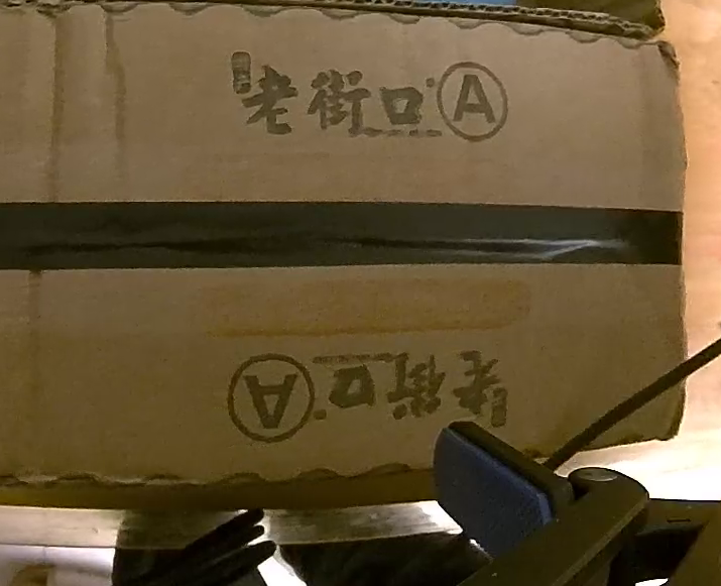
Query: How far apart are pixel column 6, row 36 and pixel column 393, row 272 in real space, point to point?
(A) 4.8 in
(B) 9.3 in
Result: A
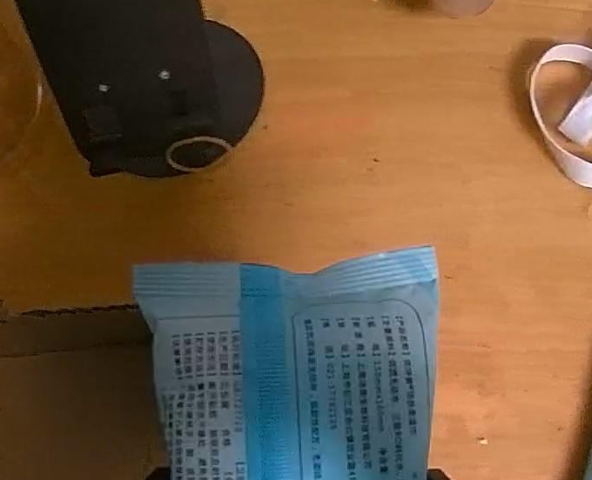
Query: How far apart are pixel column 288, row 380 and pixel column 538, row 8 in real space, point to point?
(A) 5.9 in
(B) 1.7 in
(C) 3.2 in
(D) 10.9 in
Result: D
